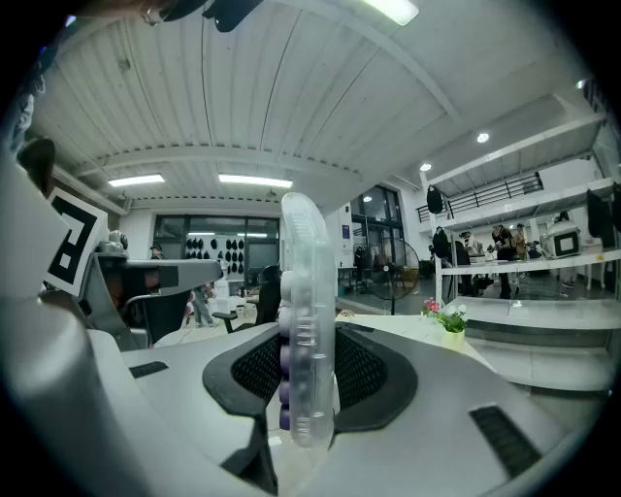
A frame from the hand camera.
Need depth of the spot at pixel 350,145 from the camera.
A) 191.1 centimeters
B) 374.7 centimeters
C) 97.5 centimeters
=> A
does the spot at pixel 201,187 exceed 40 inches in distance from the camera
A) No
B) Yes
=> B
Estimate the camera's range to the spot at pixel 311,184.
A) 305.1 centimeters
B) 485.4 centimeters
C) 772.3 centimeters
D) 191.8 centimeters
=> A
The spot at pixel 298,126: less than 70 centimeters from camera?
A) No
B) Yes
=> A
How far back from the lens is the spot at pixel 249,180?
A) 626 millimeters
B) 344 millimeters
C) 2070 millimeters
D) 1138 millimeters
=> C
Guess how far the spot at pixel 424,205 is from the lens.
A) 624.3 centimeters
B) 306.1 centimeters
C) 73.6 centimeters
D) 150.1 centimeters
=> A
